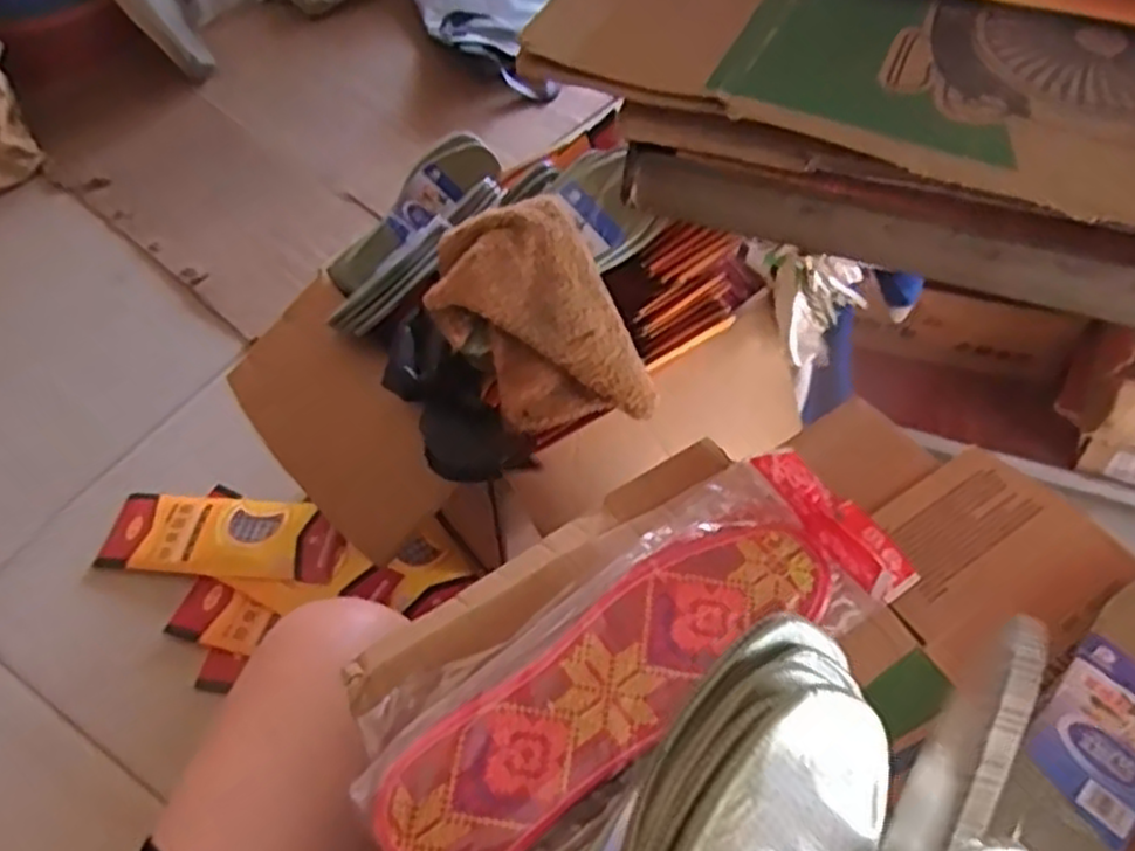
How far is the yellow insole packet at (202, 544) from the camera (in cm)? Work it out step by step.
Edges: (110, 530), (340, 546)
True span ≈ 28.0 cm
Span in pixels = √((340 - 110)² + (546 - 530)²) = 231 px
Focal length ≈ 860 px
Depth = focal length × true span / span in pixels = 860 × 28.0 / 231 = 104.2 cm
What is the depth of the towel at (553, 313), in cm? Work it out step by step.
Edges: (479, 213), (577, 420)
True span ≈ 19.0 cm
Span in pixels = √((577 - 479)² + (420 - 213)²) = 229 px
Depth = focal length × true span / span in pixels = 860 × 19.0 / 229 = 71.4 cm
